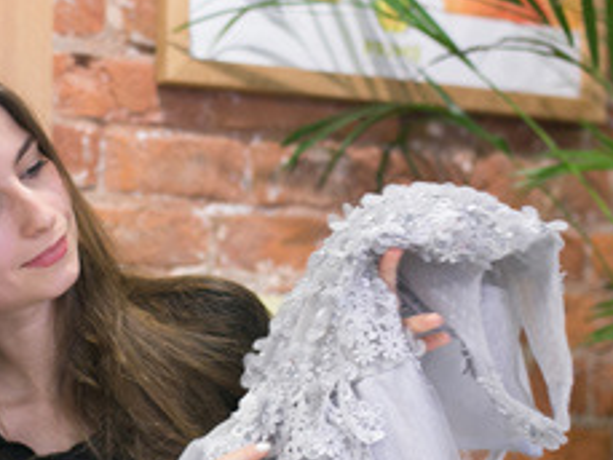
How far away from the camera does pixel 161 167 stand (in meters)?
1.93

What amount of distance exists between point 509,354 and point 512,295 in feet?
0.16

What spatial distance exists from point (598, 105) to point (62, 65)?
92cm

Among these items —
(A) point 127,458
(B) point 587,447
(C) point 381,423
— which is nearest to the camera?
(C) point 381,423

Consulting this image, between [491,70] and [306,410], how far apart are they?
123 centimetres

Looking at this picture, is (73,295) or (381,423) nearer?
(381,423)

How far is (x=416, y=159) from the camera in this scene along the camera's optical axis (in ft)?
7.01

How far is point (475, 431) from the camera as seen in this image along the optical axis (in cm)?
108

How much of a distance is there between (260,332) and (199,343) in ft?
0.30

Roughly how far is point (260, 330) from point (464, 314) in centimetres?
50

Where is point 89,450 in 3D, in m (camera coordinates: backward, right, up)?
(-1.34, -0.23, -0.23)

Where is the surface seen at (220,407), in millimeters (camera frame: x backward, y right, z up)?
(-1410, -93, -195)

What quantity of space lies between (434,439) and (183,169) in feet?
3.29

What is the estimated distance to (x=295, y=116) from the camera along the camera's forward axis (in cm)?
205

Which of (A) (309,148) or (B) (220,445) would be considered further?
(A) (309,148)

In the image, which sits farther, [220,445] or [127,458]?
[127,458]

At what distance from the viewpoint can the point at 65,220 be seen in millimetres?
1346

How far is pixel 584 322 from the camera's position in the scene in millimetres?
2244

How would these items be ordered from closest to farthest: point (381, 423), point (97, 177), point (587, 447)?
point (381, 423)
point (97, 177)
point (587, 447)

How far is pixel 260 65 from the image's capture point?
198 centimetres

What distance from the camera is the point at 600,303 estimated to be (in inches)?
81.7

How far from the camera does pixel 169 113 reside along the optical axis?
76.4 inches

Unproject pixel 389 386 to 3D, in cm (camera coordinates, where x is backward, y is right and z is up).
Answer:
(-102, 6, -12)
